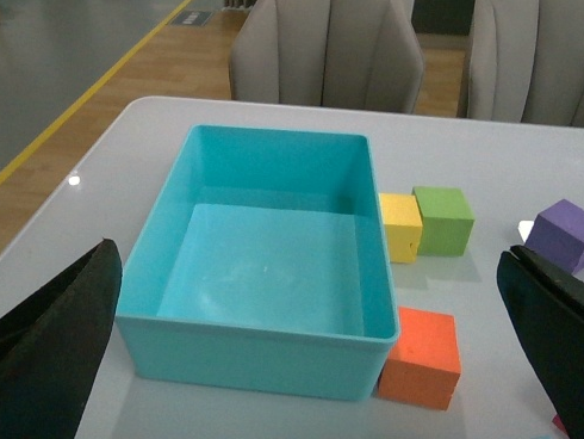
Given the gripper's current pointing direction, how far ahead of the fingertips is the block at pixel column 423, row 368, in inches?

7.1 in in the pointing direction.

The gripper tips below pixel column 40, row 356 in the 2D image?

No.

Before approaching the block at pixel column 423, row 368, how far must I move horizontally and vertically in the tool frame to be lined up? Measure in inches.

The gripper should go 5.0 in right and 11.1 in down.

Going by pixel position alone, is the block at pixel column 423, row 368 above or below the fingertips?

The block at pixel column 423, row 368 appears below the fingertips in the photo.

